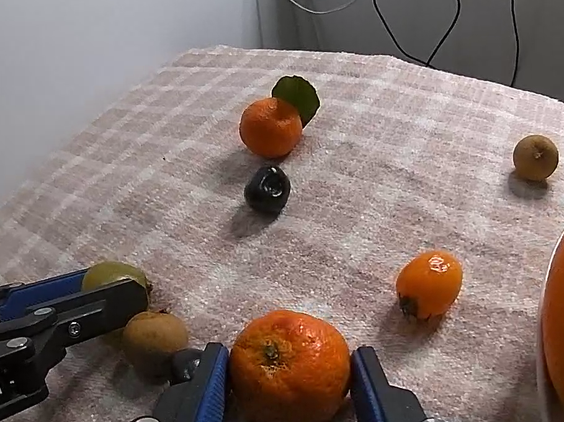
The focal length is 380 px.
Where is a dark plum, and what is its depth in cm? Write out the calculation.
Pixel: (268, 187)
Edges: (255, 211), (281, 169)
Apparent size = √((281 - 255)² + (211 - 169)²) = 49 px
Real size ≈ 2.5 cm
Depth = focal length · real size / apparent size = 380 · 2.5 / 49 = 19.4 cm
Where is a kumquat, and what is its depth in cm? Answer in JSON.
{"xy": [429, 284], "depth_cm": 13.2}
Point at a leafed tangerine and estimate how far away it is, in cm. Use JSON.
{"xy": [271, 126], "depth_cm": 21.2}
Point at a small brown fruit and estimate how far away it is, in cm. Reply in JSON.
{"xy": [536, 157], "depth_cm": 16.8}
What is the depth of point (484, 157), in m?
0.20
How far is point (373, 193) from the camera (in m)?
0.20
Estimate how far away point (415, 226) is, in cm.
17.6
